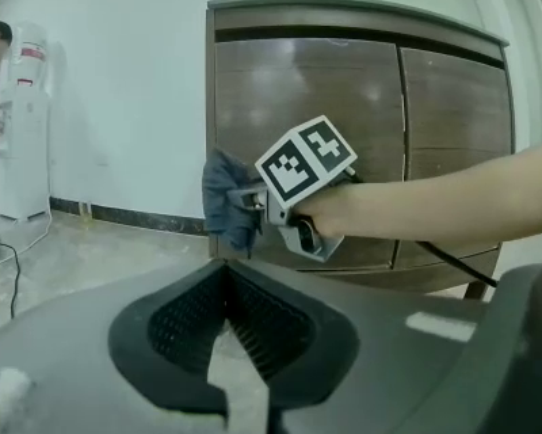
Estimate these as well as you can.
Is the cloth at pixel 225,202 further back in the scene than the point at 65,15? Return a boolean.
False
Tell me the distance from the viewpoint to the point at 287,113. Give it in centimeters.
It's about 33.0 centimeters away.
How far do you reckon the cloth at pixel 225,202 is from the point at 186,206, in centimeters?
My estimate is 67.0 centimeters.
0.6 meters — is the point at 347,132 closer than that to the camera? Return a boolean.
True
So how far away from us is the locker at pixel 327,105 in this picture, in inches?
Around 13.0 inches.
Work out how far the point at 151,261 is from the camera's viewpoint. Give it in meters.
It's roughly 0.727 meters from the lens.
